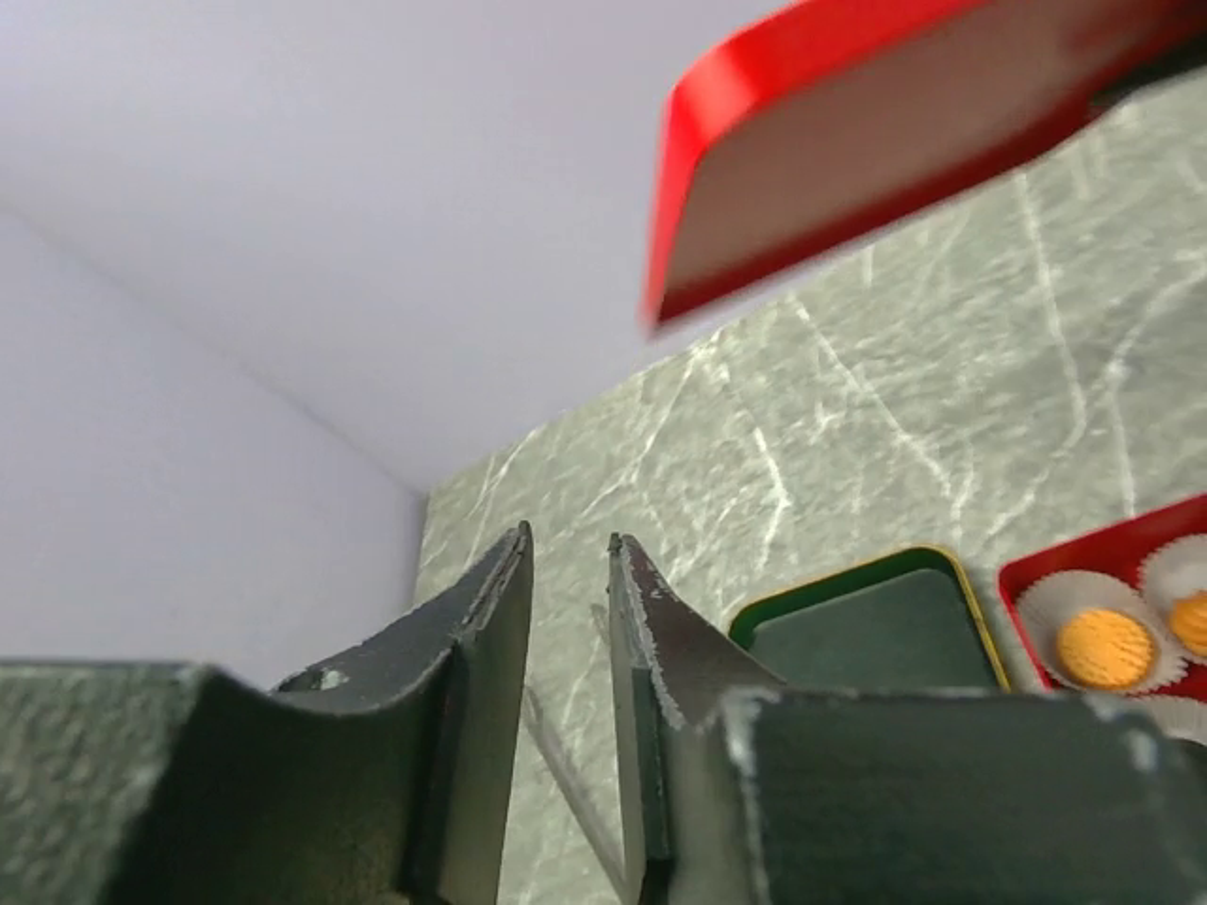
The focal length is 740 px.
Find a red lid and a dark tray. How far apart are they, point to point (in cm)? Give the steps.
Red lid: pixel (843, 114), depth: about 13.7 cm
Dark tray: pixel (894, 623), depth: about 52.5 cm
Difference in the image plane: about 24.6 cm
Depth difference = 52.5 - 13.7 = 38.8 cm
Total distance = sqrt(difference in the image plane^2 + depth difference^2) = sqrt(24.6^2 + 38.8^2) = 45.9 cm
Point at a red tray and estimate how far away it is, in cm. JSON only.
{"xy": [1117, 547], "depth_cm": 43.2}
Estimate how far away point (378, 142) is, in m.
0.668
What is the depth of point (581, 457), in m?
0.849
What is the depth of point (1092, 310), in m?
0.568
